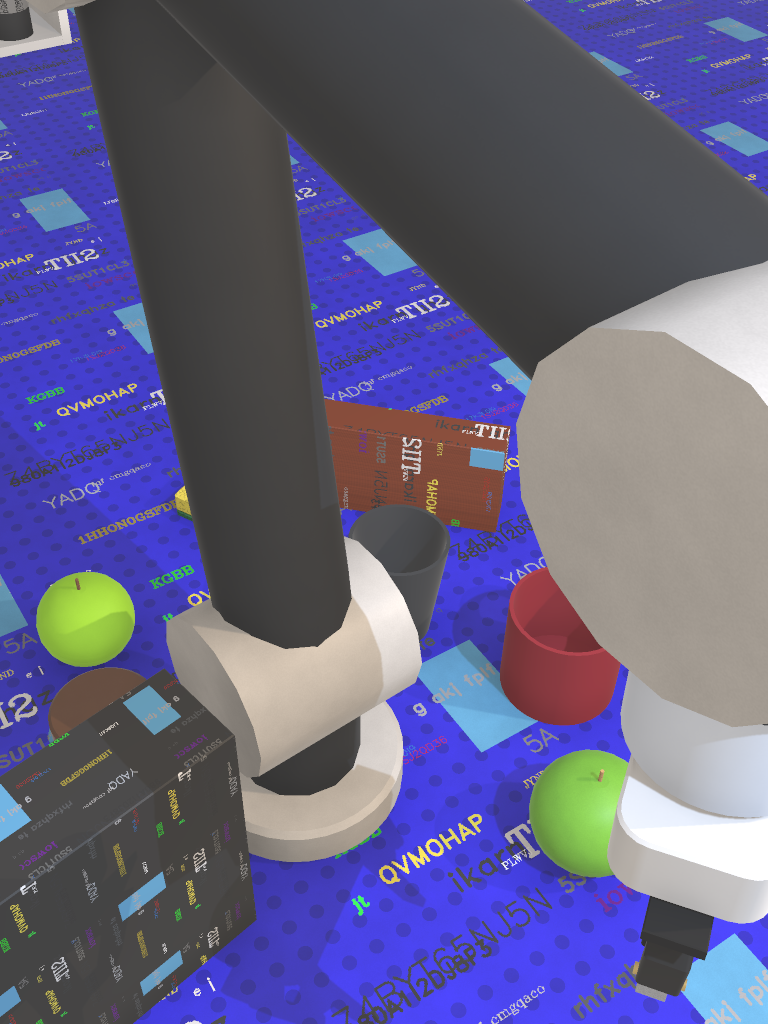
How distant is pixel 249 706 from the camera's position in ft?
2.129

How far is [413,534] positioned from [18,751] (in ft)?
1.082

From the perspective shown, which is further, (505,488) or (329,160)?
(505,488)

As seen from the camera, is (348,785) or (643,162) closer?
(643,162)

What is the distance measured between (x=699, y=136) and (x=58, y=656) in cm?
115.9

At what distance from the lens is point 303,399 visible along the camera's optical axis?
590mm

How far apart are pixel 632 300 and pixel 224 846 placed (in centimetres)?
45.2

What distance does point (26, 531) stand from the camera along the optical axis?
0.983 meters

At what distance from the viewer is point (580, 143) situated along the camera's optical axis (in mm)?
319

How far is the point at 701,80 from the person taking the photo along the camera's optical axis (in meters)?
1.701

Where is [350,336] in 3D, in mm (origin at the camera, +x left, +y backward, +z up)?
(35, -1203, 184)

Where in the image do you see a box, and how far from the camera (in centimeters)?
(418, 462), 95.5 centimeters

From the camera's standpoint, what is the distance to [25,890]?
0.533 meters

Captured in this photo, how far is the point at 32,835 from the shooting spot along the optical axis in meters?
0.550

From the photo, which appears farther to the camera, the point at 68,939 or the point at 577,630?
the point at 577,630

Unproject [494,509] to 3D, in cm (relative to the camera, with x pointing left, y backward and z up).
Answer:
(-9.4, -97.3, 0.2)

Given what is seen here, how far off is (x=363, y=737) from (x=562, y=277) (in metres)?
0.530

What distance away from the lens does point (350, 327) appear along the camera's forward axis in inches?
47.84
